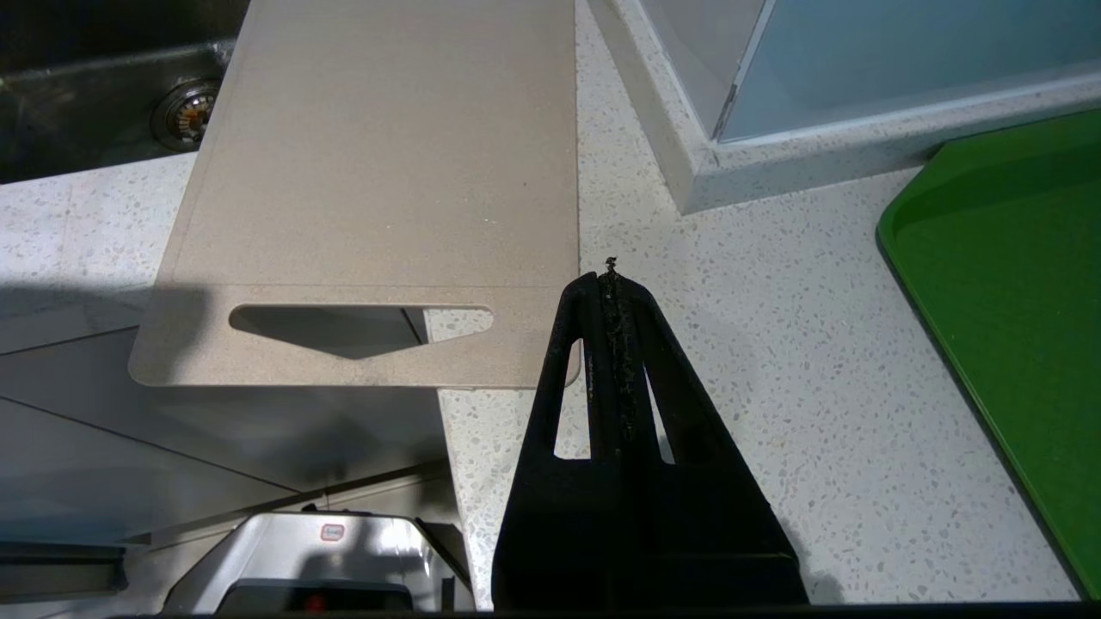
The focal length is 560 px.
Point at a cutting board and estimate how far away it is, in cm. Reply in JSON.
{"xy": [386, 173], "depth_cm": 35.0}
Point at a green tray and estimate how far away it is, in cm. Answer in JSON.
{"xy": [1015, 283], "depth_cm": 33.1}
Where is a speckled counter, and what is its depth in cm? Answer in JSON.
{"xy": [774, 345], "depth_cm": 30.1}
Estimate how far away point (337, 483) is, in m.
1.00
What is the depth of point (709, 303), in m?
0.31
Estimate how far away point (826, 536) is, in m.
0.26
